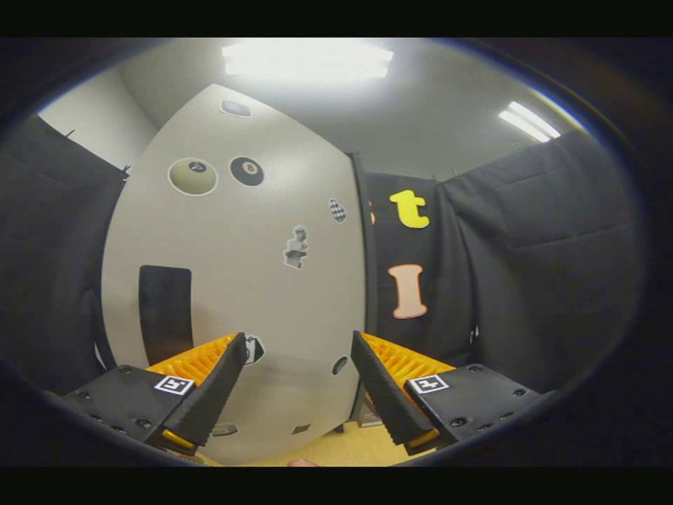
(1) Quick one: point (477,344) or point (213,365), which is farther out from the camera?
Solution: Point (477,344)
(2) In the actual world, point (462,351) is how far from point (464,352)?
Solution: Around 1.7 cm
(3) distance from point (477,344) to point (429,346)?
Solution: Around 25.1 cm
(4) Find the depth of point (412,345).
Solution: Around 94.8 cm
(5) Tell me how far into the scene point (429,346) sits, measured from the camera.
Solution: Around 95.1 cm
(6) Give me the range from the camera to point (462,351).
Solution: Around 92.5 cm
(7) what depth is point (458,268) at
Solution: Around 98.5 cm
